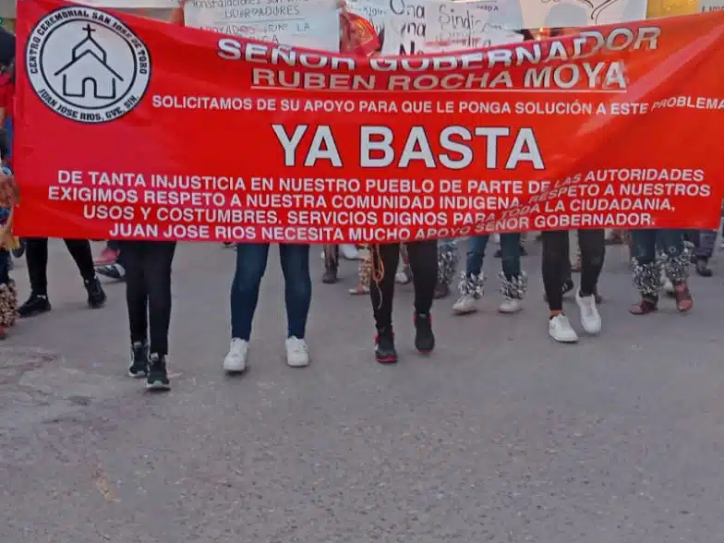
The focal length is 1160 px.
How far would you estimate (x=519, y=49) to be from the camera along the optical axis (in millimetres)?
5538

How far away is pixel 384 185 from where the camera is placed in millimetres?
5668

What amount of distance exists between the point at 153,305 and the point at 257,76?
125cm

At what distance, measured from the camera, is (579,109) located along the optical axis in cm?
562

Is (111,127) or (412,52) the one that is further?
(412,52)

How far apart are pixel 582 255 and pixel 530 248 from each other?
364cm

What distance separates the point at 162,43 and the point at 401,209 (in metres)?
1.41

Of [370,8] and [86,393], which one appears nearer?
[86,393]

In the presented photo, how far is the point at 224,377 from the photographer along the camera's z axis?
6.06 metres

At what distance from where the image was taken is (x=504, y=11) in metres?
8.71

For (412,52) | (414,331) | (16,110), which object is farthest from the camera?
(412,52)

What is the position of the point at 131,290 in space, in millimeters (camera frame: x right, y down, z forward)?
(-1163, 93, 5850)

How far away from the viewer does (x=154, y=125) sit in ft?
17.9

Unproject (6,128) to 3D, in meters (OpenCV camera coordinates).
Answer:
(-2.49, -1.00, 7.99)

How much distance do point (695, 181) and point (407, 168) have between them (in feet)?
4.58

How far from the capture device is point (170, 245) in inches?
226

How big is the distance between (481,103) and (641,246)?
263 cm

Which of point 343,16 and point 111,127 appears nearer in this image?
point 111,127

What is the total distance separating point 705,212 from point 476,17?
18.2 feet

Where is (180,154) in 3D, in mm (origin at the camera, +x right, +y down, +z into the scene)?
(-869, -559, 5500)

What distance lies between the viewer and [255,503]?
4329 millimetres

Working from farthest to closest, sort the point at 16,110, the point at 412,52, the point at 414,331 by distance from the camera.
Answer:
the point at 412,52, the point at 414,331, the point at 16,110

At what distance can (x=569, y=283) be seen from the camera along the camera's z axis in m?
7.56
